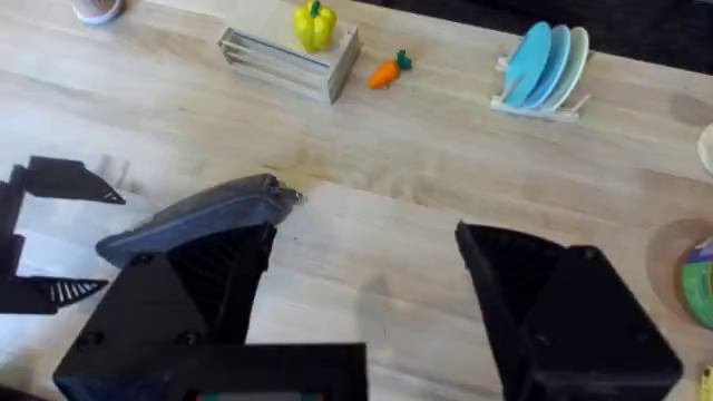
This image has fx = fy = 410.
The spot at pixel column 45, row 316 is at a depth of twenty-two inches.
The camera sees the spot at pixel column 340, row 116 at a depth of twenty-five inches.
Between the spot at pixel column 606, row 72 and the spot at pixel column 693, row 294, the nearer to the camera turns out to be the spot at pixel column 693, row 294.
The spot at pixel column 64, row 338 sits twenty-two inches from the camera.
